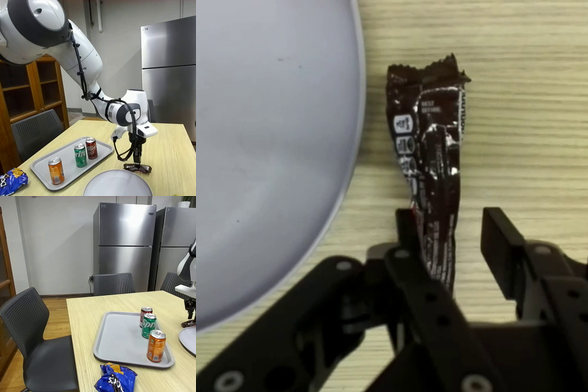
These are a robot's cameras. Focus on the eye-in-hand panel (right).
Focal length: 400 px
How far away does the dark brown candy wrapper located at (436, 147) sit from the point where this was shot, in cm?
approx. 15.6 cm
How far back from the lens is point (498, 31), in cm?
approx. 17.2 cm
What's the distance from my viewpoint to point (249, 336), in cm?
approx. 9.1 cm
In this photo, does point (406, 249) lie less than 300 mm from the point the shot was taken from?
yes
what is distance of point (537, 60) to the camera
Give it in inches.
approx. 7.0 in
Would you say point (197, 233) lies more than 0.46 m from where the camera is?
no
